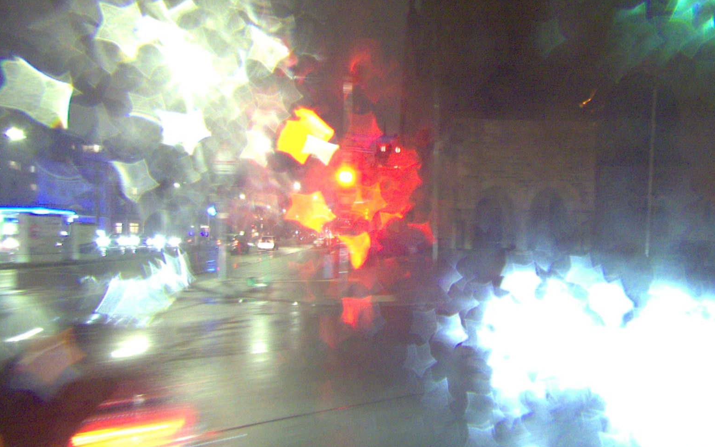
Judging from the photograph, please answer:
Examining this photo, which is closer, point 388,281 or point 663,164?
point 388,281

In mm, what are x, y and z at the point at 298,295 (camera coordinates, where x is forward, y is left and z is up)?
(11930, 1523, -1807)

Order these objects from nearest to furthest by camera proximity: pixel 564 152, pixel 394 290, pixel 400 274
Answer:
pixel 394 290, pixel 400 274, pixel 564 152

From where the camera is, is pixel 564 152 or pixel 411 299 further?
pixel 564 152

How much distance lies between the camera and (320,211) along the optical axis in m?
72.3

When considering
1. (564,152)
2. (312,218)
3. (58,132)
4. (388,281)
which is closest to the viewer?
(388,281)

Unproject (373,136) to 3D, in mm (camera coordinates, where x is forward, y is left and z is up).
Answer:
(11961, -428, 2191)

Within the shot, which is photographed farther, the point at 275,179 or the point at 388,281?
the point at 275,179

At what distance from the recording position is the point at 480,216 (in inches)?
1103

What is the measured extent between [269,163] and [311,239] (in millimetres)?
47775

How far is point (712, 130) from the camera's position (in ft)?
94.4

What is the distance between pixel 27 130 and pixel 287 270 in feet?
255

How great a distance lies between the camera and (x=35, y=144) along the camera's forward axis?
78.4 metres

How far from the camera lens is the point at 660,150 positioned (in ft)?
96.8

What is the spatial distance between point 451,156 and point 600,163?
43.4ft

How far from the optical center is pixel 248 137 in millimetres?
15906

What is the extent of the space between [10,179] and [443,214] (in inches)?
2896

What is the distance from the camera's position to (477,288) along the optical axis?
469 inches

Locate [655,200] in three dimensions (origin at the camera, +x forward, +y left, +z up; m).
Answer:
(29.08, -19.95, 1.52)

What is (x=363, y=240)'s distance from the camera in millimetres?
24624

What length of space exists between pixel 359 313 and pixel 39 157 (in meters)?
87.9

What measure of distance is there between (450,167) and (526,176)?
368 cm

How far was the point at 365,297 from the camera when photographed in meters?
11.3
